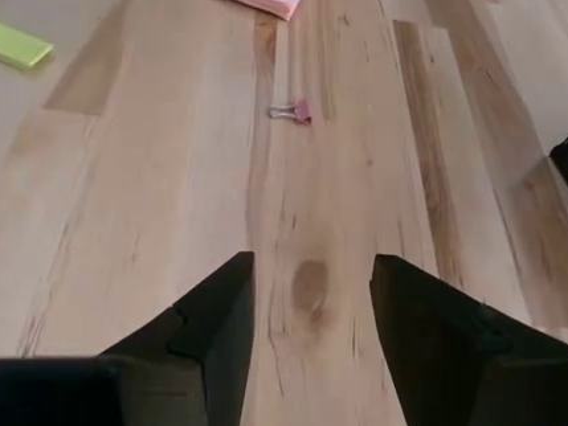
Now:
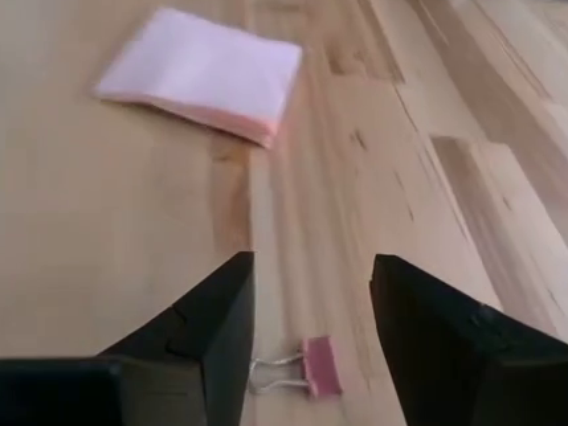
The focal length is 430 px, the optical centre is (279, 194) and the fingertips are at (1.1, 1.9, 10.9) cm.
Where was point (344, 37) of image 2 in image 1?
out of view
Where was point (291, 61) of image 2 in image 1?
out of view
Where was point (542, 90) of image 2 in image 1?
out of view
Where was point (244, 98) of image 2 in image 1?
out of view
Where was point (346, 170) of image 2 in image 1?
[333, 35]
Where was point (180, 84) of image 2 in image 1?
out of view
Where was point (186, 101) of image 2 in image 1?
out of view
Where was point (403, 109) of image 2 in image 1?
[379, 4]
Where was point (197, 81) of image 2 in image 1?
out of view
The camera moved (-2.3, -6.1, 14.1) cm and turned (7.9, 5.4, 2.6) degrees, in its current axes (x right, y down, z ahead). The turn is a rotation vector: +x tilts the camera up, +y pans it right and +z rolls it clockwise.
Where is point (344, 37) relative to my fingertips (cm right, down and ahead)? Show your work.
Same point in image 1: out of view, so can't triangulate
Depth by eye ≈ 25.5 cm
Right of the camera = (x - centre x) · depth / focal length = (344 - 279) · 25.5 / 430 = 3.9 cm
Down from the camera = (y - centre y) · depth / focal length = (37 - 194) · 25.5 / 430 = -9.3 cm
From the fingertips = (right, down, depth) - fingertips = (3.9, -9.3, 25.5) - (1.1, 1.9, 10.9) = (2.8, -11.2, 14.6) cm
If I closed now, would that point be between the fingertips? no
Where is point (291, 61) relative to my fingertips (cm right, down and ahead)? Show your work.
Same point in image 1: out of view, so can't triangulate
Depth by eye ≈ 22.0 cm
Right of the camera = (x - centre x) · depth / focal length = (291 - 279) · 22.0 / 430 = 0.6 cm
Down from the camera = (y - centre y) · depth / focal length = (61 - 194) · 22.0 / 430 = -6.8 cm
From the fingertips = (right, down, depth) - fingertips = (0.6, -6.8, 22.0) - (1.1, 1.9, 10.9) = (-0.5, -8.7, 11.1) cm
If I closed now, would that point be between the fingertips? no
